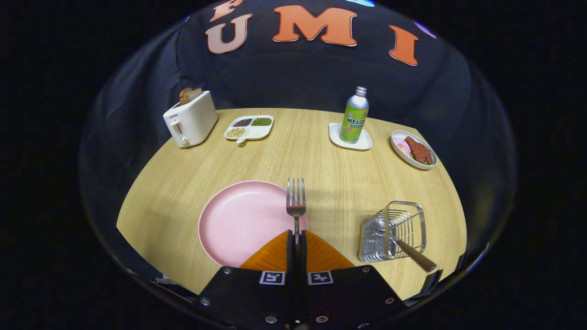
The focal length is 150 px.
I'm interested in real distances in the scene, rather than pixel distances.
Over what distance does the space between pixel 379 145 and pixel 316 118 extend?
0.878ft

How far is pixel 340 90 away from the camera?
0.537 meters

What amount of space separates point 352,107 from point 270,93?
0.459m

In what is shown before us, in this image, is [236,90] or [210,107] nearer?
[210,107]

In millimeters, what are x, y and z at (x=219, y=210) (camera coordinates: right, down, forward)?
(-153, 88, 262)

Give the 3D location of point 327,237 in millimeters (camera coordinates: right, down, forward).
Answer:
(55, 134, 240)

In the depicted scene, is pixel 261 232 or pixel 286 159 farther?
pixel 286 159

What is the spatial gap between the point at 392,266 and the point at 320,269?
0.780ft

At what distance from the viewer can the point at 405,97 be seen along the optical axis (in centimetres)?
46.9

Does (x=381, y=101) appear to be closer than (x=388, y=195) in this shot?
No

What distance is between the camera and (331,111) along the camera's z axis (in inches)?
25.03

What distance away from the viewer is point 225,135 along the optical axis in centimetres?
42.8

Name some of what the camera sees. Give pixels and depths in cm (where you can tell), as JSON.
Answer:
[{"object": "wire cutlery holder", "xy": [393, 228]}, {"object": "white coaster", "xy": [362, 144], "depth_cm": 42.4}, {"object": "brown wooden handle", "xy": [415, 256]}, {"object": "divided snack dish", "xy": [250, 127], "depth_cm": 45.7}, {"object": "pink plate", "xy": [238, 220], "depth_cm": 25.3}, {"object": "round wooden table", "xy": [320, 156], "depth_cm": 39.0}]

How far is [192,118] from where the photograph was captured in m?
0.342

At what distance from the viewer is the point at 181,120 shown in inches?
12.80

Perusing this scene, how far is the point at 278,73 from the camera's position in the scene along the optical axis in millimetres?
522

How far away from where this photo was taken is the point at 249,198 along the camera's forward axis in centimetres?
28.6

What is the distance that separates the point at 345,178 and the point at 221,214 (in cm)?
28.2
